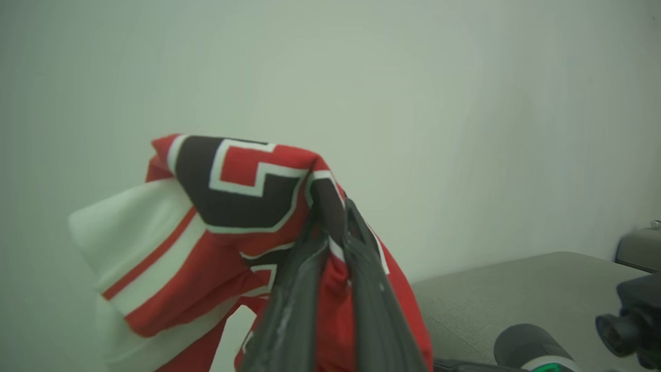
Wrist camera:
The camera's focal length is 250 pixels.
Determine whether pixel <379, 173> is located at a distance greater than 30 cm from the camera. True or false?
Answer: true
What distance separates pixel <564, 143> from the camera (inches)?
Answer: ~37.4 in
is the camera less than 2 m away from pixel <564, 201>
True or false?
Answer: true
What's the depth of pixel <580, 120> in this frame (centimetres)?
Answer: ~95.9 cm
